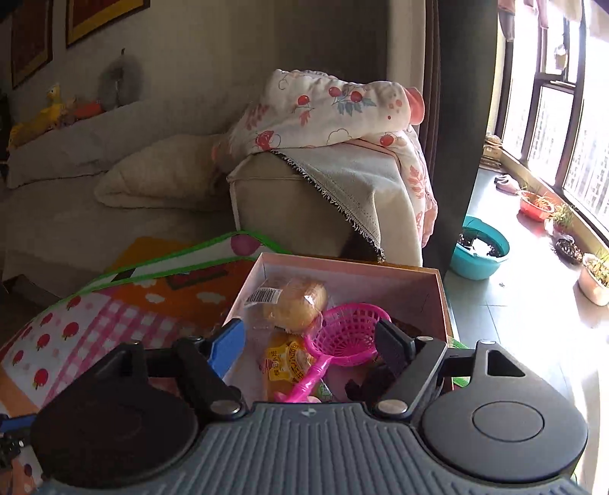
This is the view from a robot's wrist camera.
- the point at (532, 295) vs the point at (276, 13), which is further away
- The point at (532, 295), it's more distant.
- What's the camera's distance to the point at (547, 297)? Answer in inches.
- 41 in from the camera.
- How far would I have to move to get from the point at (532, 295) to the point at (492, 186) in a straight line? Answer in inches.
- Just about 56 in.
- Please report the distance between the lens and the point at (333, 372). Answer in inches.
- Roughly 9 in.
